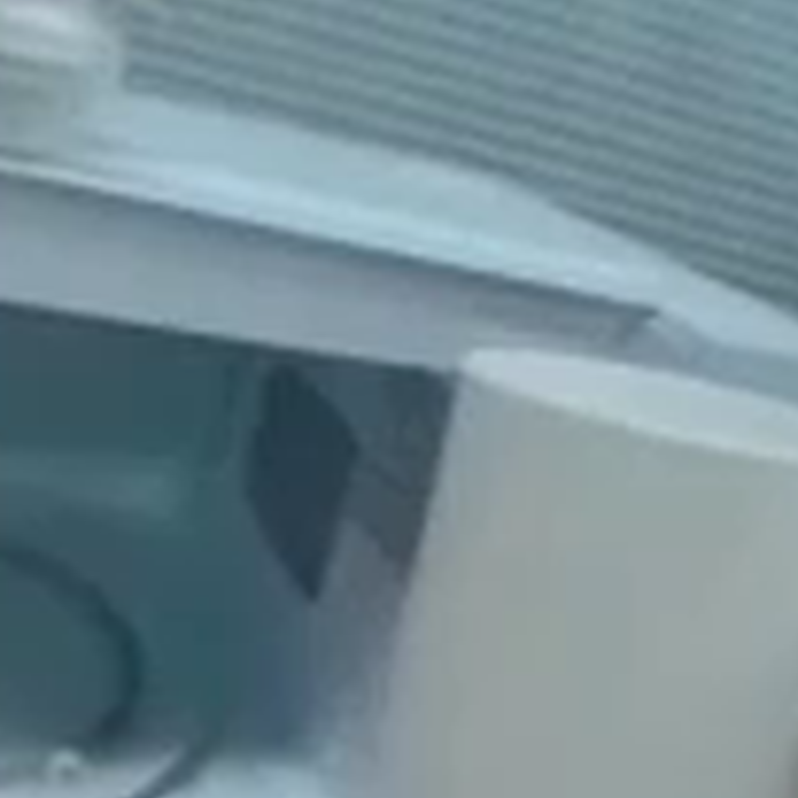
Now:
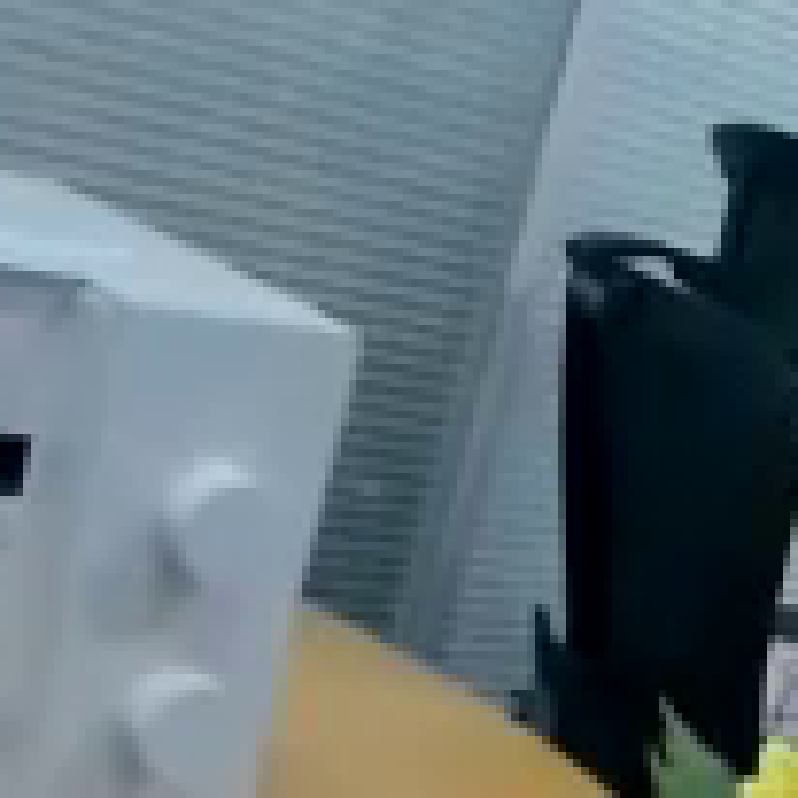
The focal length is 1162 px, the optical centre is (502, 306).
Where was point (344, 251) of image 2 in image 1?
[719, 266]
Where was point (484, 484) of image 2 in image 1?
out of view
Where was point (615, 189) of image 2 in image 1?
out of view
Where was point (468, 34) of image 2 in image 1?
out of view
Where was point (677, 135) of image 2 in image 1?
out of view
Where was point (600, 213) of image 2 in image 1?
out of view
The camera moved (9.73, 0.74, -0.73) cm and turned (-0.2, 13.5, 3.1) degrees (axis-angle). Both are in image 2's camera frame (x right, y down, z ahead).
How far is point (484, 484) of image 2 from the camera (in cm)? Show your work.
Match in image 1: out of view, so can't triangulate
Estimated depth ≈ 123.5 cm
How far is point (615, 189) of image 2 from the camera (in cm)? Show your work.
Match in image 1: out of view, so can't triangulate
Estimated depth ≈ 122.4 cm
